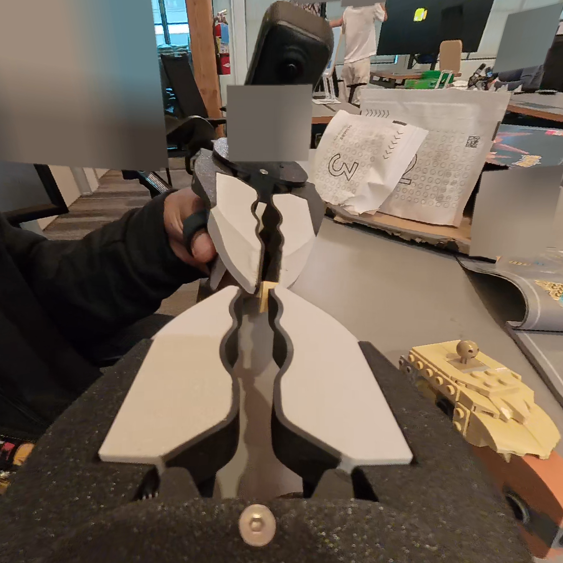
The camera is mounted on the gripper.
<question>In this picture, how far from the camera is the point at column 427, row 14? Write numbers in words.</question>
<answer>four thousand six hundred thirty-one millimetres</answer>
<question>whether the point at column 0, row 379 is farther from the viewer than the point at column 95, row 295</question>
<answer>no</answer>
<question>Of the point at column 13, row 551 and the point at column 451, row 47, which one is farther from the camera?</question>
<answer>the point at column 451, row 47</answer>
